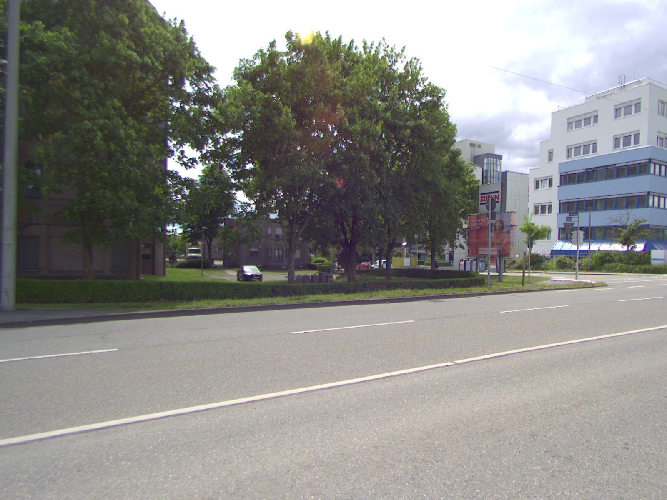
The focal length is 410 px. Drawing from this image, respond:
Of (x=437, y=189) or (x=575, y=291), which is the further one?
(x=437, y=189)

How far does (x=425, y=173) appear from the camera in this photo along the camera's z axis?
2265cm

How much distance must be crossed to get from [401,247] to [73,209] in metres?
65.8

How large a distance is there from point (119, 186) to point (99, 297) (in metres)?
4.31

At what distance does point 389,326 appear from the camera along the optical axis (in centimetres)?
828

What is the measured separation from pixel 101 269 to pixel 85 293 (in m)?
8.76

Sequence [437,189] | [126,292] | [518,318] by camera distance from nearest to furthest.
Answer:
1. [518,318]
2. [126,292]
3. [437,189]

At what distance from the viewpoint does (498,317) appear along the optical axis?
9.29 m

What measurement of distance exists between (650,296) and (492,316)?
8.61 m

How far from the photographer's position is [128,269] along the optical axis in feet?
75.2

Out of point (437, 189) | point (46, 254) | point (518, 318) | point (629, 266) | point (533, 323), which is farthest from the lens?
point (629, 266)

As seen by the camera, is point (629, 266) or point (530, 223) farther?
point (530, 223)

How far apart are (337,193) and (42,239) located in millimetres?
15109

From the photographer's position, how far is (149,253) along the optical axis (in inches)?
1507

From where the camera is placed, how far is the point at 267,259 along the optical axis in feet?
178

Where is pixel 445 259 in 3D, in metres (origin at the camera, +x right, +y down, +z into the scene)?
(20.07, 1.64, 72.75)

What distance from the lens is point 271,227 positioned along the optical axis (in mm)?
54175

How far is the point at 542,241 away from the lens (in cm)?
5898

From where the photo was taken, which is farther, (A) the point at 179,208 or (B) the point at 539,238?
(B) the point at 539,238

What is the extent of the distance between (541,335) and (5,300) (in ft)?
42.4

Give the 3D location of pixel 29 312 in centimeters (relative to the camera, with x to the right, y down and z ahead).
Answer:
(-725, 143, 1011)

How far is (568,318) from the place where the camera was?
362 inches

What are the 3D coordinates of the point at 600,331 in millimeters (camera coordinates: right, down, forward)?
(5011, 1479, 7490)
